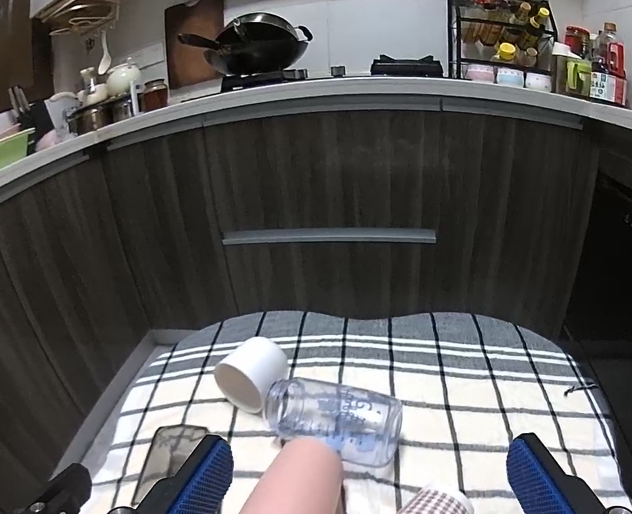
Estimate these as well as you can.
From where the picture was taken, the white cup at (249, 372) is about 0.374 m away.
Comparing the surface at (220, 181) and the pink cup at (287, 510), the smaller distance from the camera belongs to the pink cup at (287, 510).
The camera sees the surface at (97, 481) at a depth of 0.315 m.
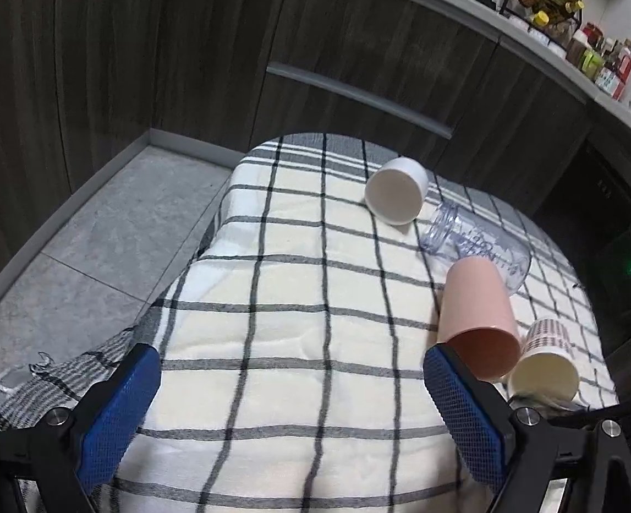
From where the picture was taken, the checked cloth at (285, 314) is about 0.268 m away.
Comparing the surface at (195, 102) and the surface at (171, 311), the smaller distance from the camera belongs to the surface at (171, 311).
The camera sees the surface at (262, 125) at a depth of 1.040 m.
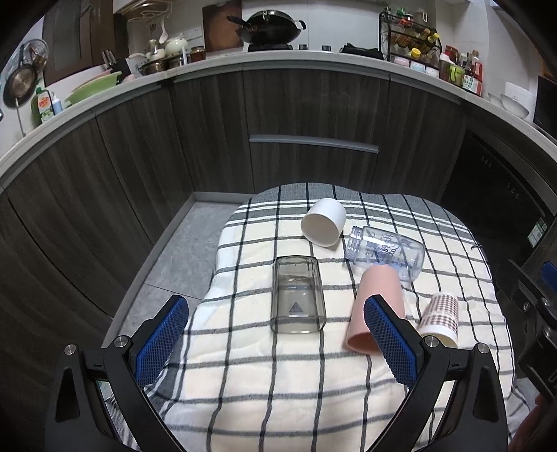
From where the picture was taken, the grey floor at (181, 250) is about 1.027 m away.
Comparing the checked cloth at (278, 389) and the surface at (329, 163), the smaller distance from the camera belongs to the checked cloth at (278, 389).
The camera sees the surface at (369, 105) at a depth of 0.703 m.
